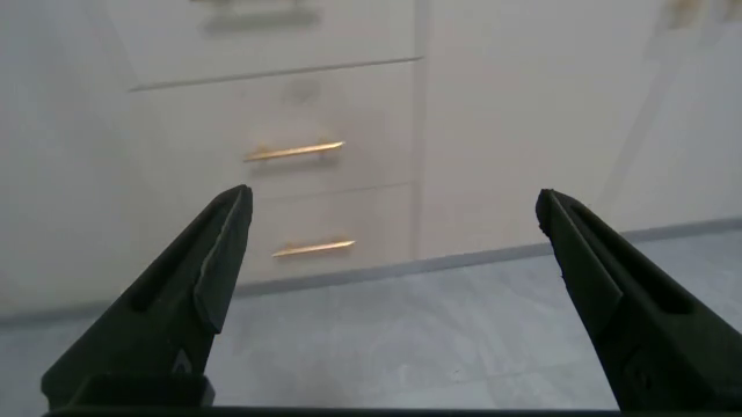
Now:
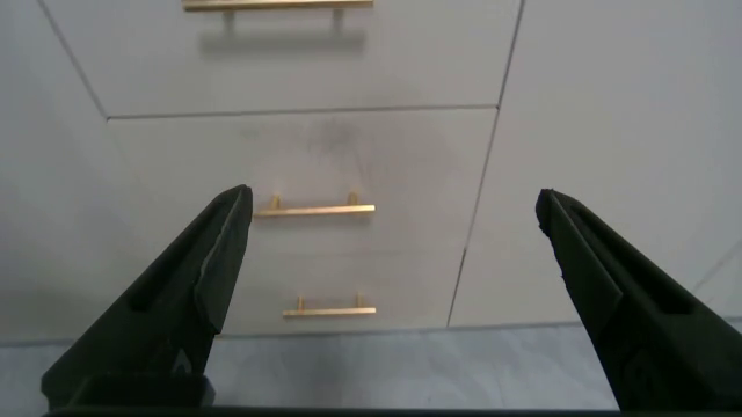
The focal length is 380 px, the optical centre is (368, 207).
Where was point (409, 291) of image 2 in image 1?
[377, 229]
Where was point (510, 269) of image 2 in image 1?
[455, 202]
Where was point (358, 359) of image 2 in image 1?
[342, 297]
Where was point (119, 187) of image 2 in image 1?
[142, 145]
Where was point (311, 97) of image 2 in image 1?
[284, 61]
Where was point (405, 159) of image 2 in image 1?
[357, 106]
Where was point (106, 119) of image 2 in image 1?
[133, 91]
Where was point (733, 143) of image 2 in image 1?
[592, 79]
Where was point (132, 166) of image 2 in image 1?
[153, 125]
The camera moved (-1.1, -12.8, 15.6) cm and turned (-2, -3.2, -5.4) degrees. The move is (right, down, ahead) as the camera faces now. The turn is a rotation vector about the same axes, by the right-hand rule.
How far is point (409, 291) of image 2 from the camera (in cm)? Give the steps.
In image 1: (377, 229)
Lens distortion: small
Without the rotation = (377, 229) rotated by (2, 3.2, 5.4) degrees = (397, 218)
Shift in y = 218 - 291 = -73 px
Pixels from centre = 218 - 207 = 11 px
Depth = (focal length * move down - pixels from centre * move ahead) / shift = (380 * (-12.8) - 11 * 15.6) / (-73) = (-4864 - 171.6) / (-73) = -5035.6 / (-73) = 69.0 cm
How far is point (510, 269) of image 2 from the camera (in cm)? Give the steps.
In image 1: (455, 202)
Lens distortion: small
Without the rotation = (455, 202) rotated by (2, 3.2, 5.4) degrees = (478, 198)
Shift in y = 198 - 269 = -71 px
Pixels from centre = 198 - 207 = -9 px
Depth = (focal length * move down - pixels from centre * move ahead) / shift = (380 * (-12.8) - (-9) * 15.6) / (-71) = (-4864 - (-140.4)) / (-71) = -4723.6 / (-71) = 66.5 cm
